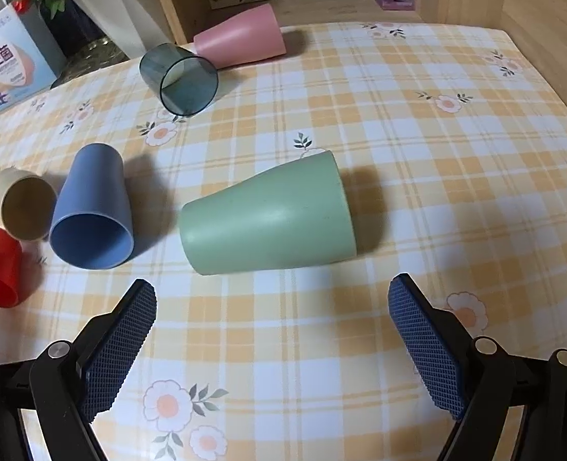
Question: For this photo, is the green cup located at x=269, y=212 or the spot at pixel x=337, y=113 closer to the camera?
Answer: The green cup located at x=269, y=212.

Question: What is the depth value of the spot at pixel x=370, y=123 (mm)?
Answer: Roughly 290 mm.

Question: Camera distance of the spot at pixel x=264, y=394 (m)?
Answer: Roughly 0.190 m.

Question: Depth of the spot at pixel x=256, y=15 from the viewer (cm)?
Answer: Roughly 31.2 cm.

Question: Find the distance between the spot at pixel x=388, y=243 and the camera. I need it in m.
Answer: Roughly 0.229 m.

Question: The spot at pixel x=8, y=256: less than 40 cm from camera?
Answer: Yes.

